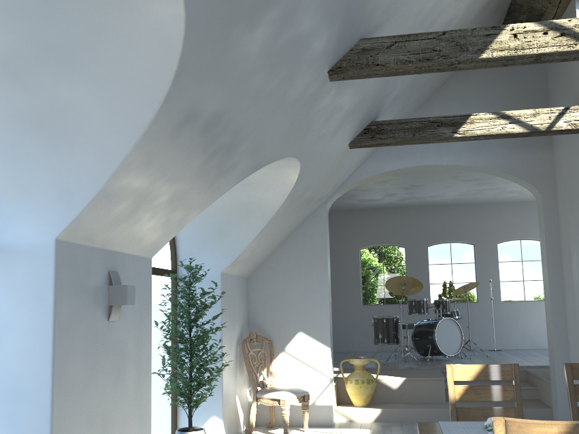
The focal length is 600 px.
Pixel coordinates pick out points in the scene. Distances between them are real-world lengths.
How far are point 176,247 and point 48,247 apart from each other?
321cm

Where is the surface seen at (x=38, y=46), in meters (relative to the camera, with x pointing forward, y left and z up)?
(2.90, 1.19, 0.81)

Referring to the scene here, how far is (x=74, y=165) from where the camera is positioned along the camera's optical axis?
3.29 meters

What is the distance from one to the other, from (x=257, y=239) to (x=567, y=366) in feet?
11.5

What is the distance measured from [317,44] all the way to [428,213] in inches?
353

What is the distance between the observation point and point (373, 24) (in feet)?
14.3

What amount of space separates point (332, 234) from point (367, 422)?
5.82m

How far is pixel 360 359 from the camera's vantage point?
7542mm

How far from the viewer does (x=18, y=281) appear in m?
3.33

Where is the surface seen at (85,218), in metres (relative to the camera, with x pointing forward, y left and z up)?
(3.40, 1.14, -0.01)

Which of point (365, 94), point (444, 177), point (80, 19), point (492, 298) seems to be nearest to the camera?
point (80, 19)

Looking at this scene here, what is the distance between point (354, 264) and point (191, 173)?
29.1ft

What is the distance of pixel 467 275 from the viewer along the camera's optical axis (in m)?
12.2

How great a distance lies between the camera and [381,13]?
4.32 meters

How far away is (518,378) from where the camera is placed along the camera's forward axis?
12.6 feet

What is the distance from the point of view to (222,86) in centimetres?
342

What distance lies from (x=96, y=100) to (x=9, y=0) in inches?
24.9

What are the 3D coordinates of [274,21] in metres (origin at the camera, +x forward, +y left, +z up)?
(3.31, 0.08, 1.06)

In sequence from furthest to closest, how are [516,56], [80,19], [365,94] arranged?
[365,94], [516,56], [80,19]

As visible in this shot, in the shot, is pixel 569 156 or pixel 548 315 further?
pixel 548 315

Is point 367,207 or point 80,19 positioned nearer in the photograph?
point 80,19

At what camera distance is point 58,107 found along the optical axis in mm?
3170
